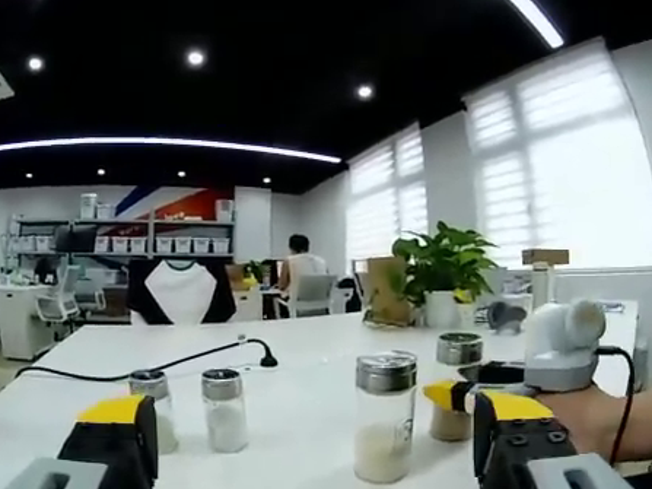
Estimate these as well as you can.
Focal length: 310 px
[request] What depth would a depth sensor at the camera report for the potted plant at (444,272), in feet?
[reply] 3.0
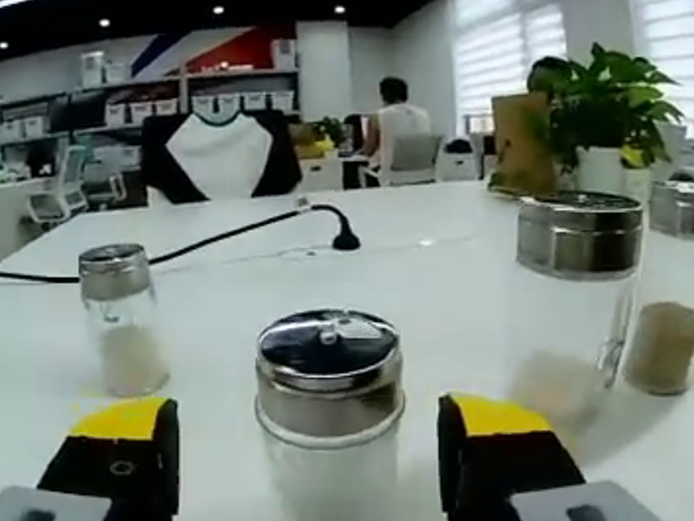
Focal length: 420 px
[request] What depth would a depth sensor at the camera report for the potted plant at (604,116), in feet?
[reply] 2.3
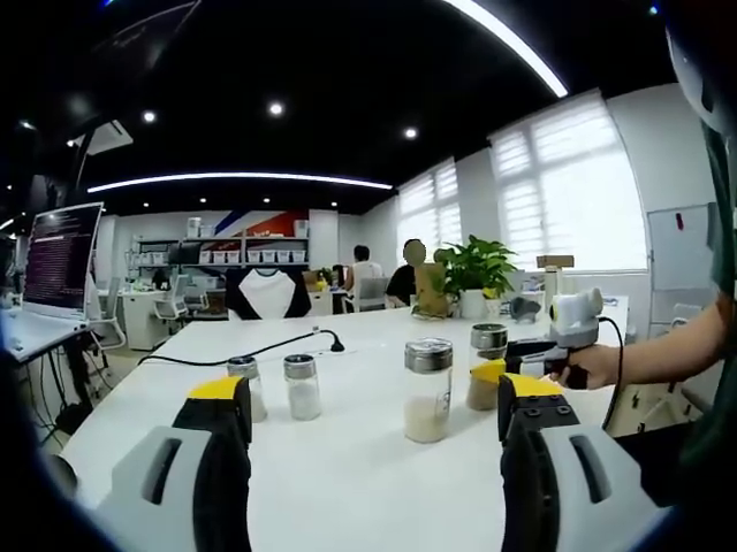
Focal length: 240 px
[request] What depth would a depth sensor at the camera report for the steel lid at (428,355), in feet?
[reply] 0.8
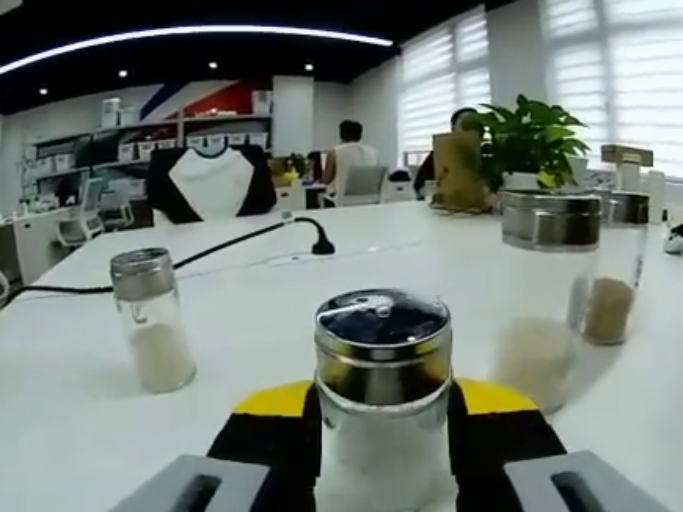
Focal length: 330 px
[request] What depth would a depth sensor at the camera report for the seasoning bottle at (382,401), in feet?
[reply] 0.3
